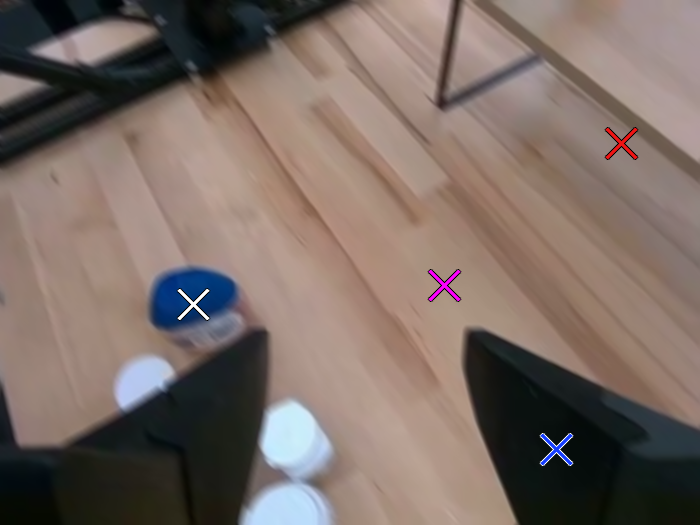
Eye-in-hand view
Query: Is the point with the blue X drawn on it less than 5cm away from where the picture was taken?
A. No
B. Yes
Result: A.
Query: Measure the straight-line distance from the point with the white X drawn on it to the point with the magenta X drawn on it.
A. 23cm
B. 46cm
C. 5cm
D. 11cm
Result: A.
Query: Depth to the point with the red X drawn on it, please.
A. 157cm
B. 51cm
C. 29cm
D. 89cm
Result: B.
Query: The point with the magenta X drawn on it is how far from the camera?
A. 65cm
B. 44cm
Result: B.
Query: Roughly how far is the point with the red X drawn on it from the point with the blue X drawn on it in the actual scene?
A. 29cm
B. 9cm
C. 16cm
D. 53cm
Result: D.
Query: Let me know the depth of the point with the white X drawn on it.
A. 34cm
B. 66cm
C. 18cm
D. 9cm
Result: A.
